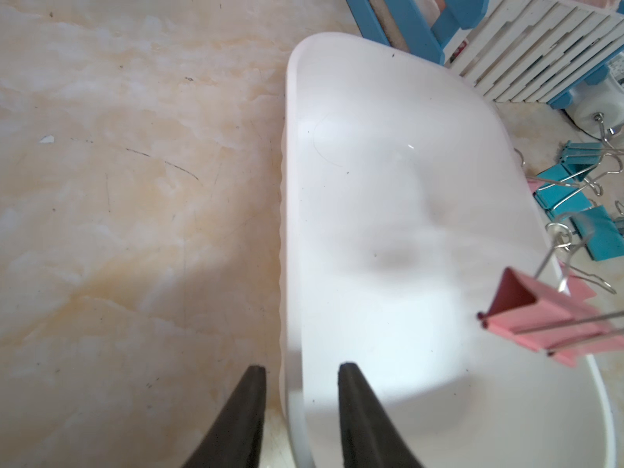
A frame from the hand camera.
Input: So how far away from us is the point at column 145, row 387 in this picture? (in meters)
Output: 0.125 meters.
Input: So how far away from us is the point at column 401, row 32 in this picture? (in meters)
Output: 0.253 meters.
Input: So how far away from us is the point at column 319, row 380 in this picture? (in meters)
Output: 0.152 meters.
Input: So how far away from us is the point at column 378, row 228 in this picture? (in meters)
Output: 0.205 meters.
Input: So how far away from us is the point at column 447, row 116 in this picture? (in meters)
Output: 0.216 meters.
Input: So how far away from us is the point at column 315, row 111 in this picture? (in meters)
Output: 0.212 meters.
